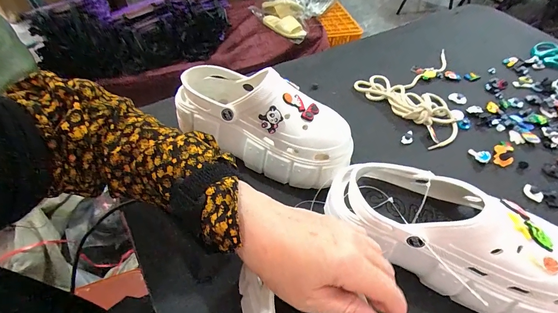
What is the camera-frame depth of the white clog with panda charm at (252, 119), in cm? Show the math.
Opposite edges: (182, 73), (347, 166)
Real span across the view ≈ 25.2 cm
Apparent span = √((347 − 182)² + (166 − 73)²) = 189 px
Focal length ≈ 300 px
Distance from the camera = focal length × real span / apparent span = 300 × 25.2 / 189 = 40.0 cm
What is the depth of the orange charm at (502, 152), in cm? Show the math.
Opposite edges: (503, 141), (503, 167)
Real span across the view ≈ 3.9 cm
Apparent span = 167 − 141 = 26 px
Distance from the camera = focal length × real span / apparent span = 300 × 3.9 / 26 = 45.0 cm
